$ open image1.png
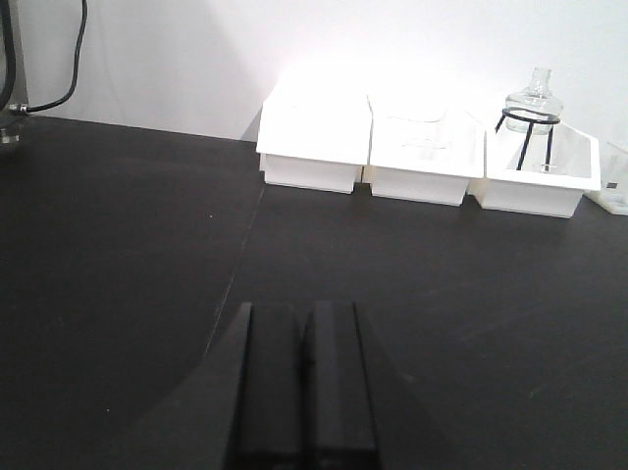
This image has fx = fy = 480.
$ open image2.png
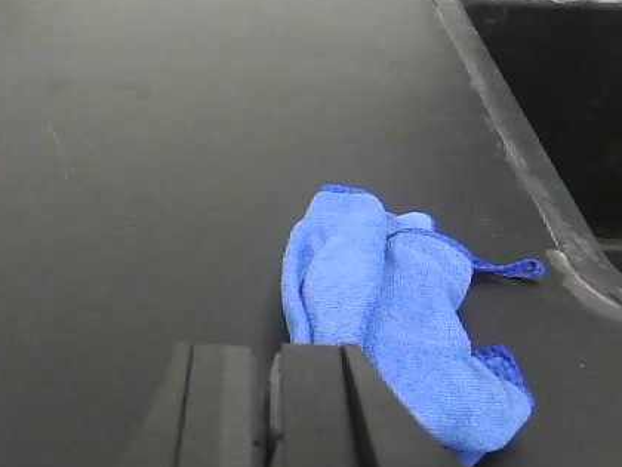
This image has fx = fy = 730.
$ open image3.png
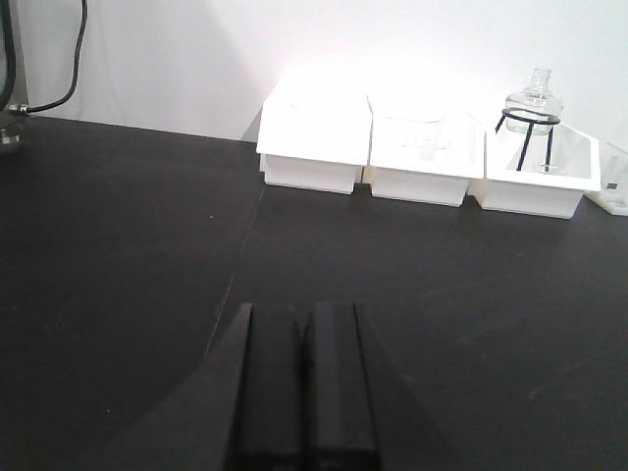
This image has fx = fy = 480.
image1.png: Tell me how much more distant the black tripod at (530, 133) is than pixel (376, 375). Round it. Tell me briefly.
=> The black tripod at (530, 133) sits 24 inches further back.
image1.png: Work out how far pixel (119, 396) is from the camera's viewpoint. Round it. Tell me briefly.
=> I'd say 13 inches.
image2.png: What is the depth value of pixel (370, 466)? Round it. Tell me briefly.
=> Roughly 3 inches.
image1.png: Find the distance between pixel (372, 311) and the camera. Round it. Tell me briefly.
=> The depth is 17 inches.
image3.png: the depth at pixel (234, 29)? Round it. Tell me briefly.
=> It's about 32 inches away.
